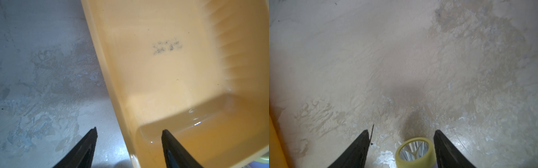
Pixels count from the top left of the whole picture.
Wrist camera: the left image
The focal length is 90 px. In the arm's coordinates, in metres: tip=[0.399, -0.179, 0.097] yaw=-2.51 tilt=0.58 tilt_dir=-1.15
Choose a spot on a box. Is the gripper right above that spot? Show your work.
Box: pixel (160, 73)
Spot straight below the gripper: (125, 116)
Error right in the image ≈ 0.065 m
Error up in the image ≈ 0.072 m
Image right, in the arm's axes = (cos(yaw), sin(yaw)) = (cos(-2.51), sin(-2.51)) = (-0.807, -0.590)
Image up, in the arm's axes = (-sin(yaw), cos(yaw)) = (0.590, -0.807)
Move = error right × image right + error up × image up = 0.065 × (-0.807, -0.590) + 0.072 × (0.590, -0.807) = (-0.010, -0.096) m
Goal = tip + move = (0.399, -0.179) + (-0.010, -0.096) = (0.389, -0.275) m
Distance to move = √((-0.010)² + (-0.096)²) = 0.097 m
Lined up (within 0.02 m)? 0.097 ≥ 0.02, so no
